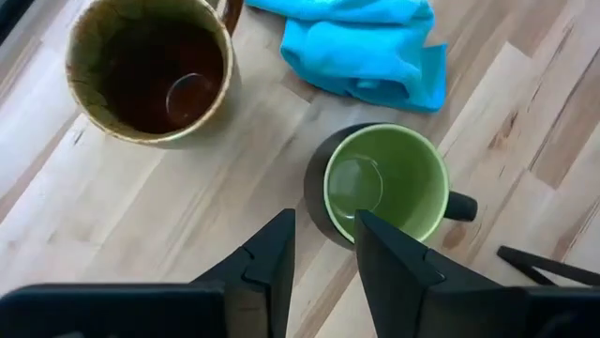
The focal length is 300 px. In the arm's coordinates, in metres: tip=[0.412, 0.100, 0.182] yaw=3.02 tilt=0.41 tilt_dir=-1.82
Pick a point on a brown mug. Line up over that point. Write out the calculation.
Brown mug: pixel (150, 65)
Spot straight below the gripper: (303, 202)
Offset right in the image ~ -0.131 m
Offset up in the image ~ 0.118 m
Image right, in the arm's axes = (cos(yaw), sin(yaw)) = (cos(3.02), sin(3.02)) = (-0.993, 0.121)
Image up, in the arm's axes = (-sin(yaw), cos(yaw)) = (-0.121, -0.993)
Move = offset right * image right + offset up * image up = -0.131 * (-0.993, 0.121) + 0.118 * (-0.121, -0.993) = (0.116, -0.133) m
Target = tip + move = (0.412, 0.100) + (0.116, -0.133) = (0.528, -0.033) m
Distance to move = sqrt(0.116**2 + (-0.133)**2) = 0.176 m
Lined up already (within 0.02 m)? 0.176 >= 0.02, so no
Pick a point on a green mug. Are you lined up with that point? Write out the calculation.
Green mug: pixel (384, 184)
Spot straight below the gripper: (303, 202)
Offset right in the image ~ 0.078 m
Offset up in the image ~ 0.018 m
Image right, in the arm's axes = (cos(yaw), sin(yaw)) = (cos(3.02), sin(3.02)) = (-0.993, 0.121)
Image up, in the arm's axes = (-sin(yaw), cos(yaw)) = (-0.121, -0.993)
Move = offset right * image right + offset up * image up = 0.078 * (-0.993, 0.121) + 0.018 * (-0.121, -0.993) = (-0.080, -0.008) m
Target = tip + move = (0.412, 0.100) + (-0.080, -0.008) = (0.332, 0.092) m
Distance to move = sqrt((-0.080)**2 + (-0.008)**2) = 0.080 m
Lined up (within 0.02 m)? 0.080 >= 0.02, so no
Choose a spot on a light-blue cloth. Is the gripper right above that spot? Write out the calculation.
Light-blue cloth: pixel (365, 42)
Spot straight below the gripper: (303, 202)
Offset right in the image ~ 0.052 m
Offset up in the image ~ 0.141 m
Image right, in the arm's axes = (cos(yaw), sin(yaw)) = (cos(3.02), sin(3.02)) = (-0.993, 0.121)
Image up, in the arm's axes = (-sin(yaw), cos(yaw)) = (-0.121, -0.993)
Move = offset right * image right + offset up * image up = 0.052 * (-0.993, 0.121) + 0.141 * (-0.121, -0.993) = (-0.069, -0.134) m
Target = tip + move = (0.412, 0.100) + (-0.069, -0.134) = (0.343, -0.034) m
Distance to move = sqrt((-0.069)**2 + (-0.134)**2) = 0.151 m
Lined up (within 0.02 m)? 0.151 >= 0.02, so no
